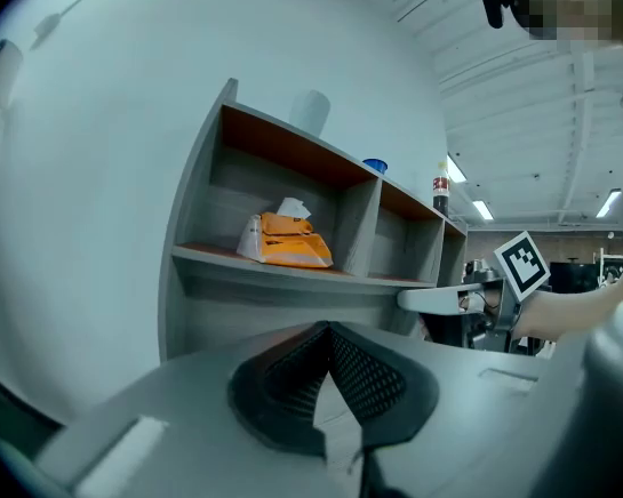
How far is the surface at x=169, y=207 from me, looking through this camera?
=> approx. 281mm
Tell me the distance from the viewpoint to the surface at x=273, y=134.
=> approx. 246mm
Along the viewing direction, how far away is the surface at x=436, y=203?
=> approx. 515mm
